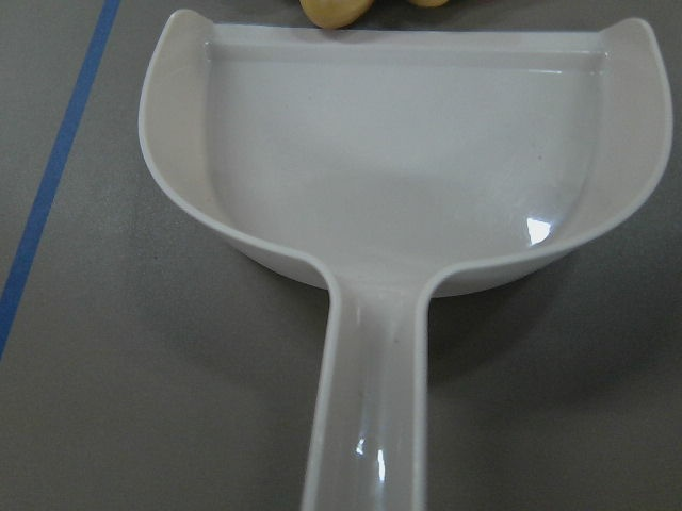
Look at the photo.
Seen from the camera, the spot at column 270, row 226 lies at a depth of 0.237m.
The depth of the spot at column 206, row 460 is 0.204m.
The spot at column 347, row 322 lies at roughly 0.159m from the camera.
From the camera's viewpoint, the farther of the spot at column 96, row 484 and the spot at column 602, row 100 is the spot at column 602, row 100.
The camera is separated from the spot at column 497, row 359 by 0.210m.
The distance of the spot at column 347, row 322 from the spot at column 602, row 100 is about 0.185m.
